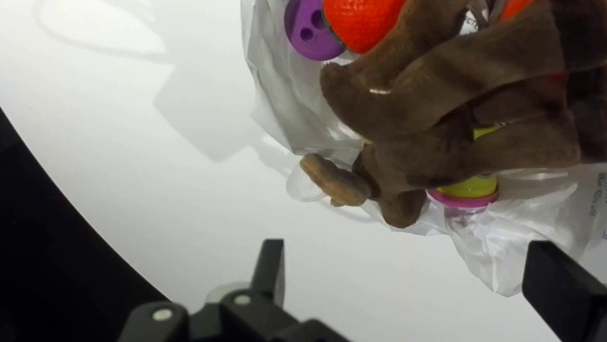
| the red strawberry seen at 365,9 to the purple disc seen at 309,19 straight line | 0.05 metres |
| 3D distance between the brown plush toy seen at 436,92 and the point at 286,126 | 0.14 metres |
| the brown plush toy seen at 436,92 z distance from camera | 0.18 metres |
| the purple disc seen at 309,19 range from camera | 0.28 metres |
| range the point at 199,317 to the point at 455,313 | 0.39 metres |
